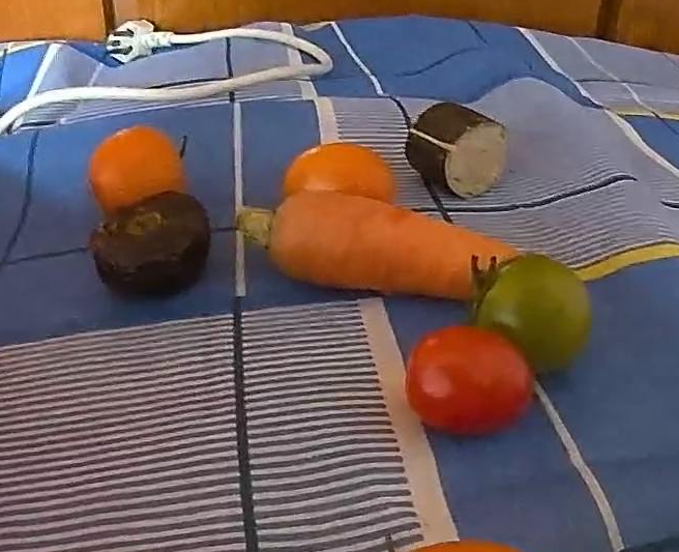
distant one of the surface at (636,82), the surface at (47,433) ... surface at (636,82)
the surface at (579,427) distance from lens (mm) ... 151
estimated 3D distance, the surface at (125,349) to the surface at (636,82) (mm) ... 364
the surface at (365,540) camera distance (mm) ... 126
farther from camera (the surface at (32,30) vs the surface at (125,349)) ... surface at (32,30)
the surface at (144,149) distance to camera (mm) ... 225
